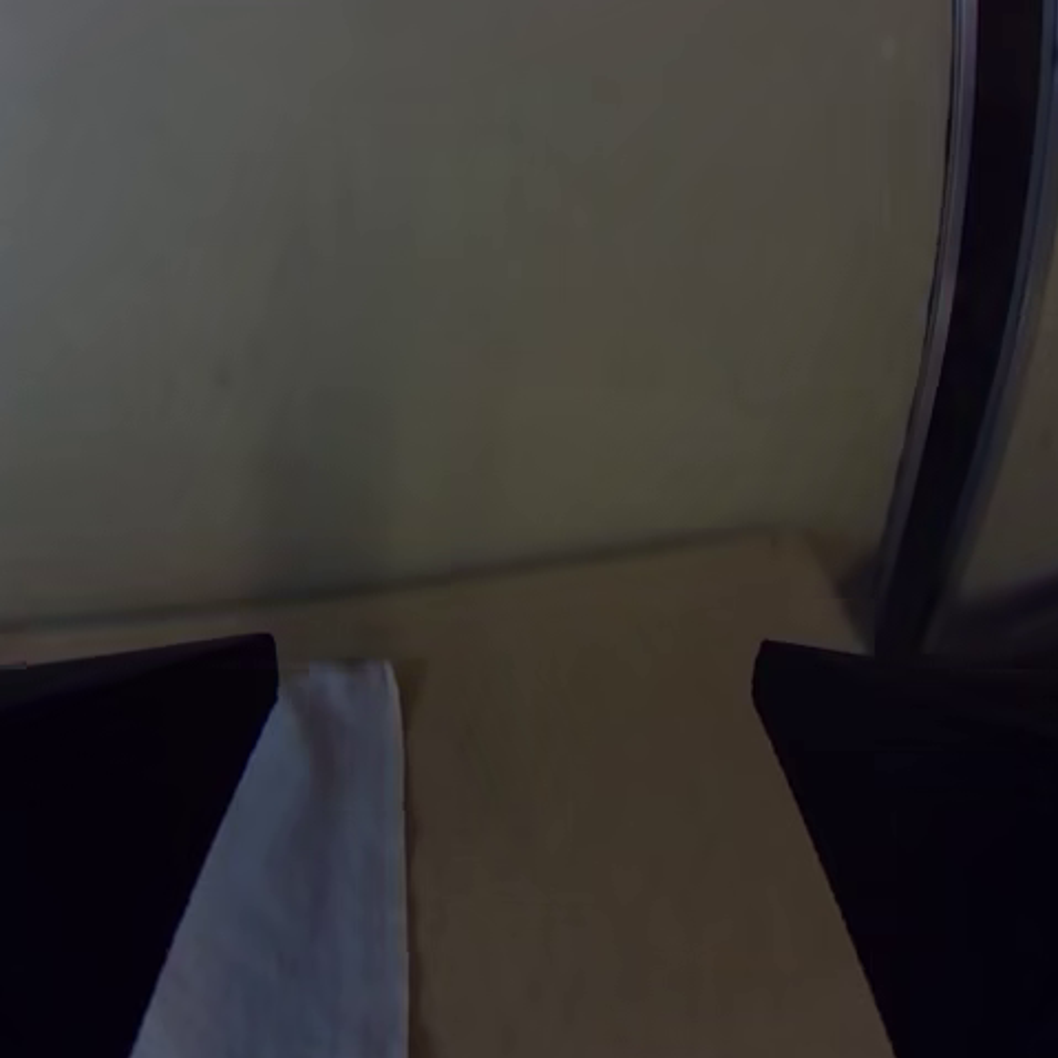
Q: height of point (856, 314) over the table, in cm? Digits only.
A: 16.5
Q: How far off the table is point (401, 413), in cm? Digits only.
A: 13.1
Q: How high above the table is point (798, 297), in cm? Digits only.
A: 18.0
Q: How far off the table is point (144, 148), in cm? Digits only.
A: 32.6
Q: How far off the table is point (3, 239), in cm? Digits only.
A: 29.6
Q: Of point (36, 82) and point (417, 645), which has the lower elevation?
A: point (417, 645)
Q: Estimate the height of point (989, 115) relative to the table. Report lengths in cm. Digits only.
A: 31.1
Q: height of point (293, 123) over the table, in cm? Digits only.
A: 32.1
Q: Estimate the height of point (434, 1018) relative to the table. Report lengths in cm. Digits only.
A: 0.0
